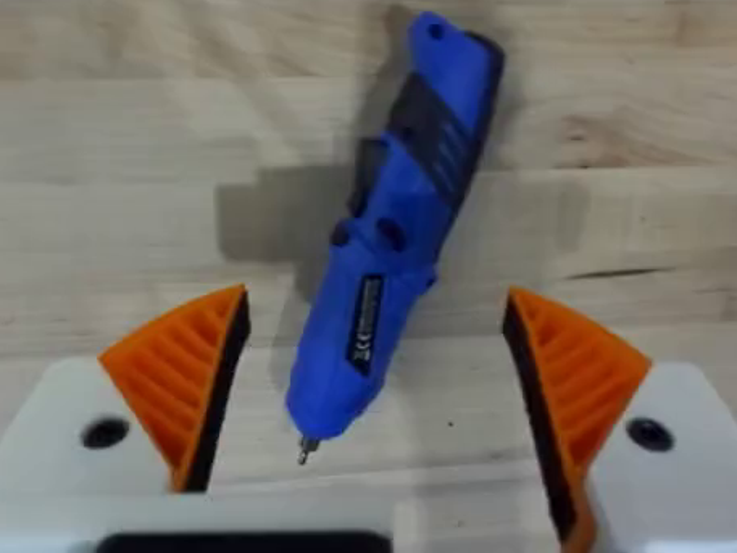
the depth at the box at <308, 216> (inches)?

I don't see the box anywhere in the frame.

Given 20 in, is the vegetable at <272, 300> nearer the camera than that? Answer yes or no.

I don't see any vegetable in this image.

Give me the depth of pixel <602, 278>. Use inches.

around 13.1 in

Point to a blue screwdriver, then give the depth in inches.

<379, 300>, 10.6 in

